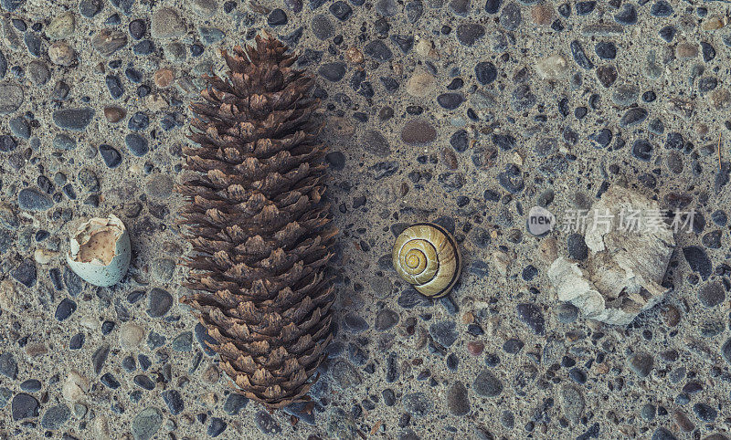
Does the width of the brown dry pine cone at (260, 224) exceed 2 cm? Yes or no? Yes.
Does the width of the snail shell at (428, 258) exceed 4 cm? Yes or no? No.
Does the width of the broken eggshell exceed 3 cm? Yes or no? No.
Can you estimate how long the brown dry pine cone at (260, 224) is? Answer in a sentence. My estimate is 11 cm.
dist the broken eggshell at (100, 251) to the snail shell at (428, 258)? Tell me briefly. roughly 11 cm
